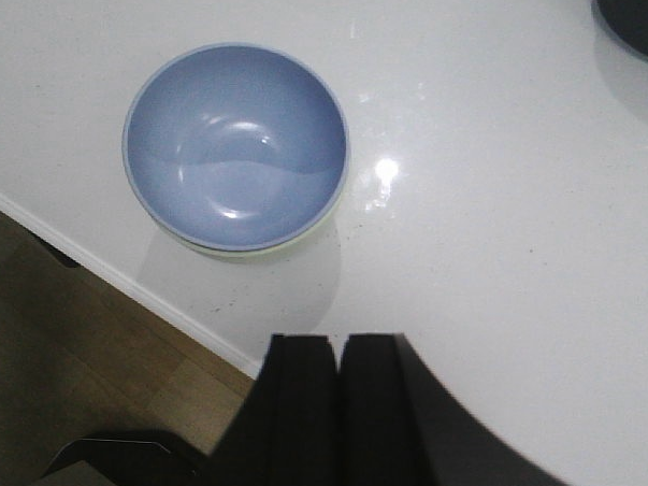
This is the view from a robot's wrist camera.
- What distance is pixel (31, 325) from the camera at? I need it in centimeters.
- About 113.1 cm
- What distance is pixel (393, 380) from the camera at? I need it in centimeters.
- About 9.9 cm
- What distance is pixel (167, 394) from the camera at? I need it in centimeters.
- About 106.3 cm
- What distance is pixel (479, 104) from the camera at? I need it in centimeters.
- About 42.0 cm
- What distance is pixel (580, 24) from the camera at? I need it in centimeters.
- About 45.6 cm
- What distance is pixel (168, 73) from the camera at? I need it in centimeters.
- About 32.7 cm
